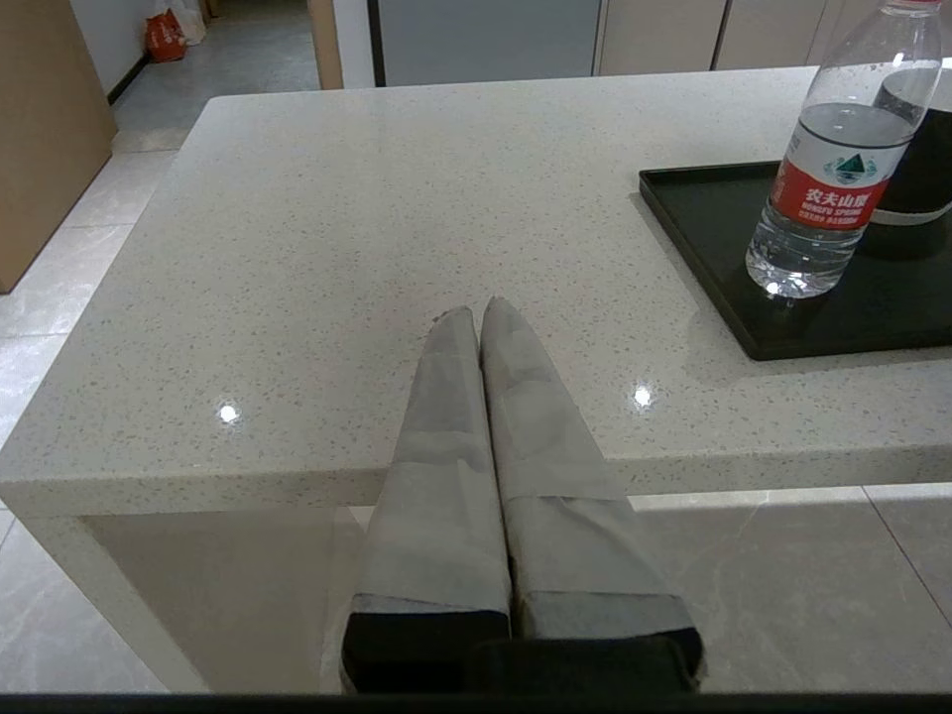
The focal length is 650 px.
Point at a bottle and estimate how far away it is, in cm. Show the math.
Position in the image: (874, 85)
Endpoints: (799, 119), (895, 167)
Apparent span = sqrt((895 - 799)**2 + (167 - 119)**2) = 107 px
True span ~ 6.3 cm
Distance from the camera = focal length * true span / apparent span = 650 * 6.3 / 107 = 38.3 cm
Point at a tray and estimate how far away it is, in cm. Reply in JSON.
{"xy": [948, 279], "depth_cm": 46.9}
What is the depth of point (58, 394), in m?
0.391
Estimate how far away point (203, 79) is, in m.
2.835
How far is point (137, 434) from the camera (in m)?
0.368
